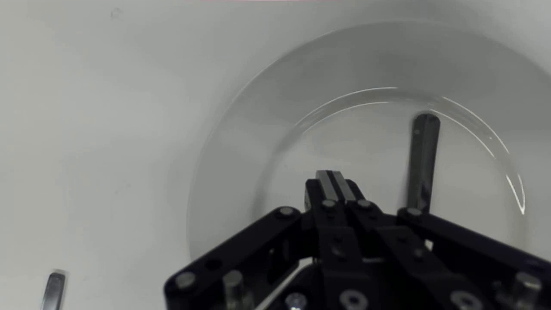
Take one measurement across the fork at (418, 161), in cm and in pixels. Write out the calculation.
True size ≈ 1.7 cm
Endpoints: (408, 160), (434, 164)
Size in pixels = √((434 - 408)² + (164 - 160)²) = 26 px
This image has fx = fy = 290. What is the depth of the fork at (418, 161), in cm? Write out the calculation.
Depth = focal length × true size / size in pixels = 290 × 1.7 / 26 = 19.0 cm
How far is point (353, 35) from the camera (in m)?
0.18
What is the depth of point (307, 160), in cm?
19.9
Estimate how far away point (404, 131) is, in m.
0.20
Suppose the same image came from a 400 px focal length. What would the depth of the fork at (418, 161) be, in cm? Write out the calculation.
Depth = focal length × true size / size in pixels = 400 × 1.7 / 26 = 26.2 cm
